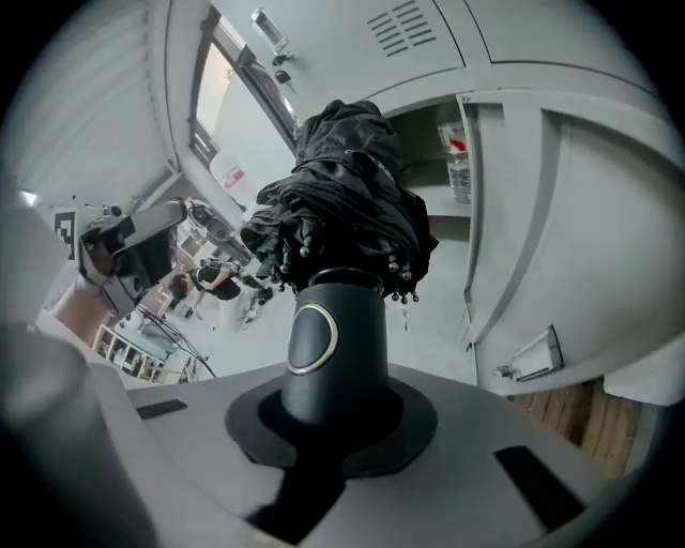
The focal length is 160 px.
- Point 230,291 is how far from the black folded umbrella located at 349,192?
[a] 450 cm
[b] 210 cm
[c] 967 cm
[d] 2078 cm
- [b] 210 cm
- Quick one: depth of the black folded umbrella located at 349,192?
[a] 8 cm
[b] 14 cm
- [a] 8 cm
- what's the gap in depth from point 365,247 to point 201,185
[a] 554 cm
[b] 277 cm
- [b] 277 cm
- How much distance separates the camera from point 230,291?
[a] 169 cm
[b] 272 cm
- [a] 169 cm
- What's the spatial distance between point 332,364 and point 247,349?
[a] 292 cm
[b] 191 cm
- [b] 191 cm
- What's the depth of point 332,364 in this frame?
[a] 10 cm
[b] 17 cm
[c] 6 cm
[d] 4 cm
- [c] 6 cm
